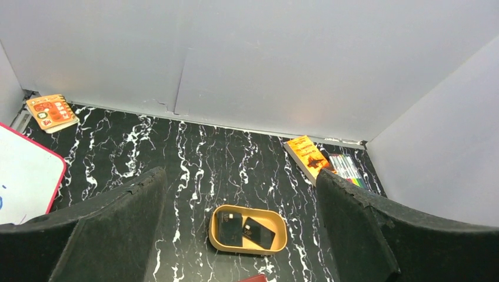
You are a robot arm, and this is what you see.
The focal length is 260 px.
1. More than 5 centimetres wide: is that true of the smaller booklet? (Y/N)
Y.
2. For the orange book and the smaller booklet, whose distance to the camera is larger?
The orange book.
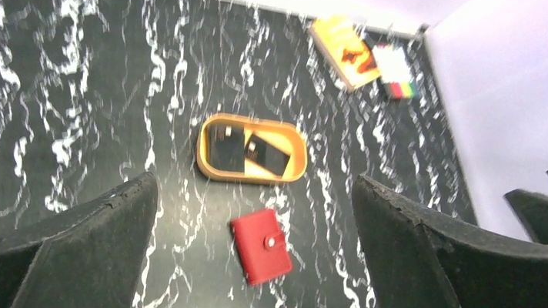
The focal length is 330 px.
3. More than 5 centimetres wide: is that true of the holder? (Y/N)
Y.
